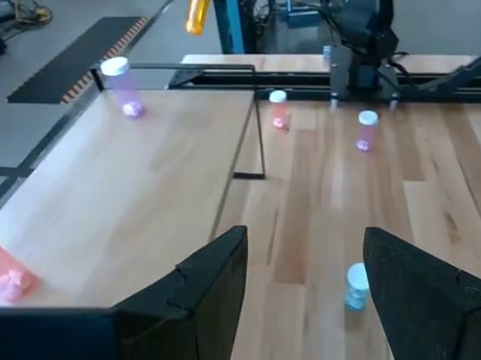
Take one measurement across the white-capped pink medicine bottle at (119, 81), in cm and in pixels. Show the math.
True size ≈ 6.4 cm
Edges: (112, 59), (132, 117)
Size in pixels = √((132 - 112)² + (117 - 59)²) = 61 px
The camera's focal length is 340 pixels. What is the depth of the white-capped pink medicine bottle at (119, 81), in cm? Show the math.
Depth = focal length × true size / size in pixels = 340 × 6.4 / 61 = 35.7 cm
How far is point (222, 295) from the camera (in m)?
0.073
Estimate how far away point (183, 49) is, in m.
2.748
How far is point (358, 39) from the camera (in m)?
0.559
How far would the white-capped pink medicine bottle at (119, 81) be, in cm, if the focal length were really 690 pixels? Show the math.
Depth = focal length × true size / size in pixels = 690 × 6.4 / 61 = 72.4 cm
